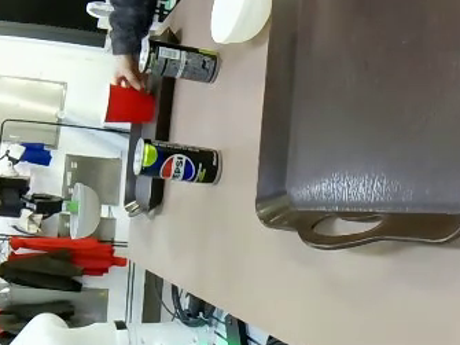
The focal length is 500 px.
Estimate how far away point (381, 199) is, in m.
0.37
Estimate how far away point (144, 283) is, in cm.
486.7
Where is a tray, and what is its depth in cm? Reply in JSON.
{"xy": [371, 136], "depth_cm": 38.4}
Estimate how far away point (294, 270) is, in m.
0.49
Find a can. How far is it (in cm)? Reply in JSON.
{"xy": [169, 161], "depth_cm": 65.6}
